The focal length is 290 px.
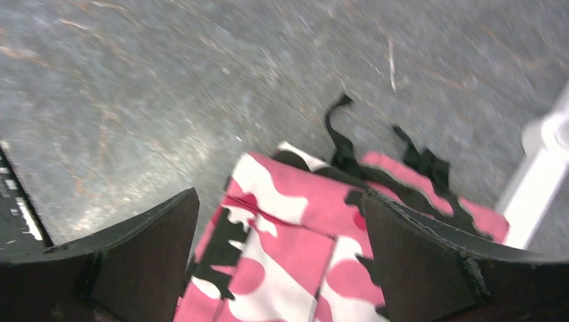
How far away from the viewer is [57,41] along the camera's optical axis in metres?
0.311

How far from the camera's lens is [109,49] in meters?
0.313

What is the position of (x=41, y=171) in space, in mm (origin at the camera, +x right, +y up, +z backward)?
(-232, -9, -276)

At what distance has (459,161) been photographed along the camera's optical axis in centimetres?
30.7

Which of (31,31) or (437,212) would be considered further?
(31,31)

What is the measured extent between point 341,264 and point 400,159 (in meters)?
0.132

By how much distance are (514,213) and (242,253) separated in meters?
0.277

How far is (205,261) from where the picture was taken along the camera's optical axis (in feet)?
0.780

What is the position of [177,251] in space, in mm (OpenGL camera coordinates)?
(-43, -37, -119)

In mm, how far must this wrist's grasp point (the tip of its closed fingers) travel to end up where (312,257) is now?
112

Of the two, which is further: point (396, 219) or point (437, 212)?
point (437, 212)

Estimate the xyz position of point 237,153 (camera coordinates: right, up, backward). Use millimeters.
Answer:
(-46, 9, -293)

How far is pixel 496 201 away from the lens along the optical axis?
0.981 ft

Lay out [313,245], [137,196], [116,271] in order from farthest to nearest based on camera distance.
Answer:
[137,196] → [313,245] → [116,271]

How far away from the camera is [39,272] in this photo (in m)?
0.052

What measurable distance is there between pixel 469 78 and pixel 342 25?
0.160m

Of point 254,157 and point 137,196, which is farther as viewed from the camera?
point 137,196

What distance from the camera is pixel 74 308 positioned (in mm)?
62

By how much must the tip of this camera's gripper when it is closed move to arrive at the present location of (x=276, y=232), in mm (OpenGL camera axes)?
(-4, -42, -94)

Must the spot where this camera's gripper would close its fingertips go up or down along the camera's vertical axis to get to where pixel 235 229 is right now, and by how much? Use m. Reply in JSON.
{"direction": "down", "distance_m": 0.038}

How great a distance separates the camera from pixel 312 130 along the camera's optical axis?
305mm

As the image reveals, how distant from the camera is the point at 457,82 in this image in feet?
1.089

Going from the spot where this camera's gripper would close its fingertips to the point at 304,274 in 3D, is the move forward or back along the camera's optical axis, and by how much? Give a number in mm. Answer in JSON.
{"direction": "forward", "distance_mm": 89}

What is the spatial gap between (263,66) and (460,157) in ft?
0.772

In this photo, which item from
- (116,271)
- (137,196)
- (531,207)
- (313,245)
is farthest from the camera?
(531,207)

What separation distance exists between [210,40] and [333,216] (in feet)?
0.770

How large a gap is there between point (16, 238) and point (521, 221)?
482 millimetres
